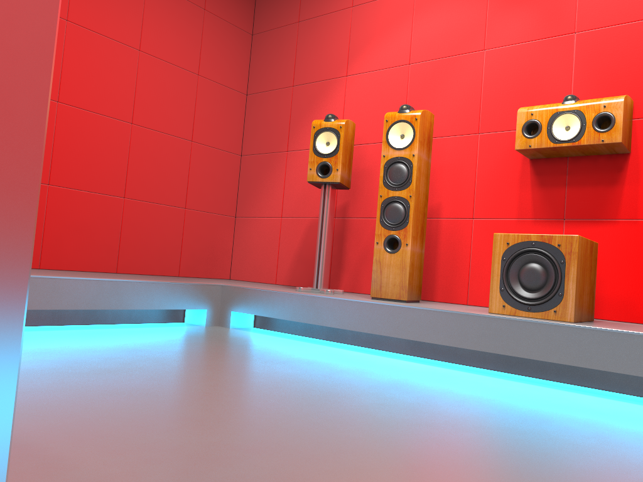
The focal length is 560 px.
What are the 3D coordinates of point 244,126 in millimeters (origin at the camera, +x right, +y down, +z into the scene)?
(-622, -926, 4501)

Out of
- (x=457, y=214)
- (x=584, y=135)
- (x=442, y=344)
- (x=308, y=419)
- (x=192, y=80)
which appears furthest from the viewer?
(x=192, y=80)

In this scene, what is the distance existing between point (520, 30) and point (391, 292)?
5.48ft

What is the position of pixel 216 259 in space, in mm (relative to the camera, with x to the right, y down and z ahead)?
(-816, 144, 4319)

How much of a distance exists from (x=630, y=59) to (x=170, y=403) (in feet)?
8.88

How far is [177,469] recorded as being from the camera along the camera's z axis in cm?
99

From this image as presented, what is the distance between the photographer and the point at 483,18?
10.8ft

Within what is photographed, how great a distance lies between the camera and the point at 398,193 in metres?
2.91

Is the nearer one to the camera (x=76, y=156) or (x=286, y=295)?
(x=286, y=295)

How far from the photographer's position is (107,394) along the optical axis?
1.48 m

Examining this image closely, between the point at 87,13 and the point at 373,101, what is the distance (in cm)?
188

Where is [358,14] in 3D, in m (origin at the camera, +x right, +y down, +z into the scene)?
(0.26, -1.58, 3.89)

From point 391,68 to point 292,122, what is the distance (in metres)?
0.88

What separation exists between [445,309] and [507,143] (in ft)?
4.01

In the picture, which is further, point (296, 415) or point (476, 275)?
point (476, 275)

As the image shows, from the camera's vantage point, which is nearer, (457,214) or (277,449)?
(277,449)

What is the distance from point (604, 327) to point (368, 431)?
4.17 ft

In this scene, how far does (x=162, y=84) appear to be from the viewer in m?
3.89

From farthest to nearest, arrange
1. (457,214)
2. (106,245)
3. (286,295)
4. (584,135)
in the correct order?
(106,245) → (457,214) → (286,295) → (584,135)

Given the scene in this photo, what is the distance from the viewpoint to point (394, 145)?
9.67ft

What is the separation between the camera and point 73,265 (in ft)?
11.2

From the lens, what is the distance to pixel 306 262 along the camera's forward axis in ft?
13.0

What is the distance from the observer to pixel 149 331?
2.81 meters
